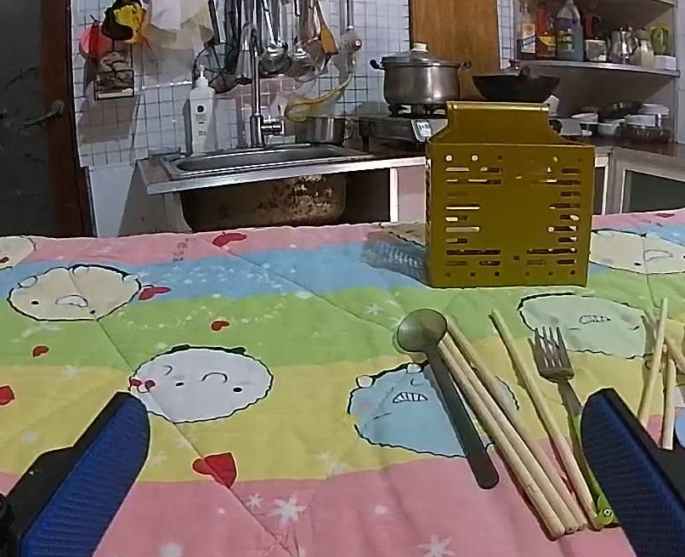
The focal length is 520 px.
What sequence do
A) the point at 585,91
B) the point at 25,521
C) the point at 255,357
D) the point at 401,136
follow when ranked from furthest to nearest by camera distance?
the point at 585,91 → the point at 401,136 → the point at 255,357 → the point at 25,521

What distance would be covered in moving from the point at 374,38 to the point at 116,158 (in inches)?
40.36

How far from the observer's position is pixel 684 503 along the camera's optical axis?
64mm

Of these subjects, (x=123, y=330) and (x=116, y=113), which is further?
(x=116, y=113)

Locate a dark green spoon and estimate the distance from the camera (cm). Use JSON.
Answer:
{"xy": [446, 389], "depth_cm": 30.7}

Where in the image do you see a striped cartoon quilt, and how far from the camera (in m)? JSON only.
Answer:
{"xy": [278, 525], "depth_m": 0.212}

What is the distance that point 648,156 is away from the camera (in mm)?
1536

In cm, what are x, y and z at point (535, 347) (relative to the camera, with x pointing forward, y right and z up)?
(34.9, 13.5, -4.9)

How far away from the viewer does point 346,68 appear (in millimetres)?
1763

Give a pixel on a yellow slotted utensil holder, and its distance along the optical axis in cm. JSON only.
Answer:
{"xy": [507, 207], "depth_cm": 44.9}

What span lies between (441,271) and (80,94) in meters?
1.495

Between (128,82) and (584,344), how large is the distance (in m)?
1.435

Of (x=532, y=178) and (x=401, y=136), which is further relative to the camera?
(x=401, y=136)

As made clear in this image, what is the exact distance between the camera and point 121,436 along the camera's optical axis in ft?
0.318

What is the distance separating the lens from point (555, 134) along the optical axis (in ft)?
1.620

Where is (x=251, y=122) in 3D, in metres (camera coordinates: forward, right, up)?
(1.625, -0.297, 0.501)

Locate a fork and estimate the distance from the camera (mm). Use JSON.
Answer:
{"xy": [557, 368], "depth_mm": 322}

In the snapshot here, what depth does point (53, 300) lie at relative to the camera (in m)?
0.446

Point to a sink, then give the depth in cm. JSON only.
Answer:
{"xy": [269, 173], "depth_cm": 120.4}

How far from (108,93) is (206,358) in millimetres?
1299

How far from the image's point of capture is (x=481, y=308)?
0.415 m

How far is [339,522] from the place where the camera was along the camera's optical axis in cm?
21.3
